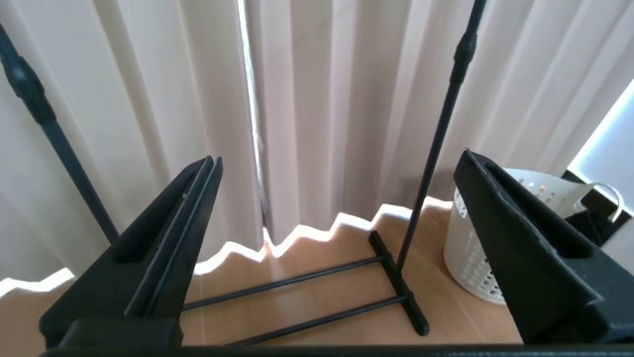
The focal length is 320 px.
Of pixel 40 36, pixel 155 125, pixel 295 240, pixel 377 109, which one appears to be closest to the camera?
pixel 40 36

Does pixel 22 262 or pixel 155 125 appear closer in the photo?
pixel 155 125

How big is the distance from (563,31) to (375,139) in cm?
65.2

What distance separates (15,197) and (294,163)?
76.2 centimetres

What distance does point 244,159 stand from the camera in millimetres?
957

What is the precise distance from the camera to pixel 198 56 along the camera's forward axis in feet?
2.502

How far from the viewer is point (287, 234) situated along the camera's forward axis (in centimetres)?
126.8

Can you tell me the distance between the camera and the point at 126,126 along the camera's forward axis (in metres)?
0.817

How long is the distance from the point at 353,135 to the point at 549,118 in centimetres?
81.0

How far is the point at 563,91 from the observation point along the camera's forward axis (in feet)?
3.839

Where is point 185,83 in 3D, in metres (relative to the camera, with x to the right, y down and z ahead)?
(-0.318, -0.232, 0.794)

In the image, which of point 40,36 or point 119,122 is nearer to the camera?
point 40,36

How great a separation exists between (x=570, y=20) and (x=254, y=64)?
37.51 inches

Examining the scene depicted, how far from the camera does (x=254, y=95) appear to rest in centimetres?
84.3

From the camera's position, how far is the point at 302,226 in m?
1.306

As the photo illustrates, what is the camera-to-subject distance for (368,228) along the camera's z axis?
4.441 ft

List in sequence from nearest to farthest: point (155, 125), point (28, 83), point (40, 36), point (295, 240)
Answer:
point (28, 83) → point (40, 36) → point (155, 125) → point (295, 240)

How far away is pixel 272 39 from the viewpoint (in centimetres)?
76.8

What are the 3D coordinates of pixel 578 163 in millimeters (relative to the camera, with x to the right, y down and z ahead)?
(1221, -71, 1492)

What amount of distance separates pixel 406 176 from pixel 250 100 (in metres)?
0.709

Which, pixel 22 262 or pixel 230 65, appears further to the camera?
pixel 22 262

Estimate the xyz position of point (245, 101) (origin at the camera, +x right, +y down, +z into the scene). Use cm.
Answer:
(-18.0, -19.8, 83.5)

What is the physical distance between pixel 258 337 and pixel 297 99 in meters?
0.732
